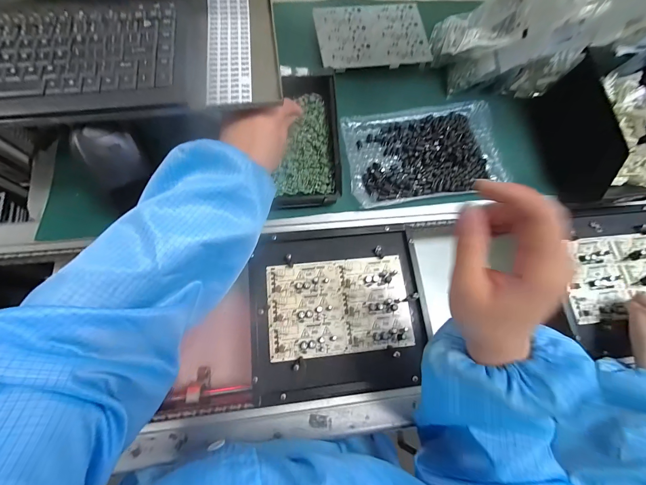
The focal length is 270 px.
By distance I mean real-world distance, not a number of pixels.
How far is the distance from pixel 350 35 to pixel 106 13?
37.8cm

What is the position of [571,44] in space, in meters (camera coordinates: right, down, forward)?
(0.387, -0.308, 0.427)

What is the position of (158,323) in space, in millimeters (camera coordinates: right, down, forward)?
(-160, 79, 268)

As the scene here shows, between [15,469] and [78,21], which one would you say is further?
[78,21]

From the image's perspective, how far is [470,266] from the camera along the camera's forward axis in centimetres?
19.7

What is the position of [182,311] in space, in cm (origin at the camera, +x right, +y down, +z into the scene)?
(-14.9, 7.3, 29.0)

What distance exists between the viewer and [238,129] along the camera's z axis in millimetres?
325

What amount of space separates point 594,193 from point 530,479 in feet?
1.38

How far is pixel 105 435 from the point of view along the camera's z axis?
0.22 meters

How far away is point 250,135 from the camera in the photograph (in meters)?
0.33

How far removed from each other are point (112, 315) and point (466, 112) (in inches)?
23.35

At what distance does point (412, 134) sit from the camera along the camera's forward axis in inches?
19.18

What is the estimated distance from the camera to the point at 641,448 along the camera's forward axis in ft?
1.04

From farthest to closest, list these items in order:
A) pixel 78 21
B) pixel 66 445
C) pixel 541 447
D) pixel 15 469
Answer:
1. pixel 78 21
2. pixel 541 447
3. pixel 66 445
4. pixel 15 469

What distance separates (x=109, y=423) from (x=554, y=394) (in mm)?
331

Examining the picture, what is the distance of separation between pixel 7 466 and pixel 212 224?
203mm

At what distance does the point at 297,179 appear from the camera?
16.24 inches

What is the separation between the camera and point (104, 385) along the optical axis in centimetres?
23.2

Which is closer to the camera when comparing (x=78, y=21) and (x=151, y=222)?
(x=151, y=222)

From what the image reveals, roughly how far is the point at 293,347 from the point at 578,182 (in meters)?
0.55

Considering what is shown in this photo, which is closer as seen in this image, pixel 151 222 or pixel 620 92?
pixel 151 222

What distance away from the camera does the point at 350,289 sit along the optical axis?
16.44 inches

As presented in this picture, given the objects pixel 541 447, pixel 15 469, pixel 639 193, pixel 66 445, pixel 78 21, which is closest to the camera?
pixel 15 469
